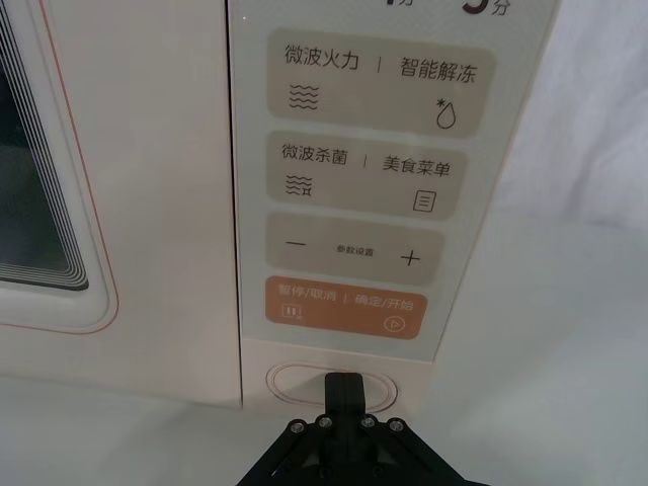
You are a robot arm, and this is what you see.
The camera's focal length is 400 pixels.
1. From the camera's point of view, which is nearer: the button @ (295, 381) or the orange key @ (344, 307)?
the orange key
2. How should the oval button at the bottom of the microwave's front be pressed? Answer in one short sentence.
Push it straight in with the closed gripper tip, using gentle, steady force.
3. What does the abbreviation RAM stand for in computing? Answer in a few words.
Random access memory
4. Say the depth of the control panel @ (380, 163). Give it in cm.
~11.6 centimeters
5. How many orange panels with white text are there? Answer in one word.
One
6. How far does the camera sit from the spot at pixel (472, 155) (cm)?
~11.2 centimeters
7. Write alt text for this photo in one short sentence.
A black gripper reaches toward the front of a pale microwave with Chinese labels on its controls.
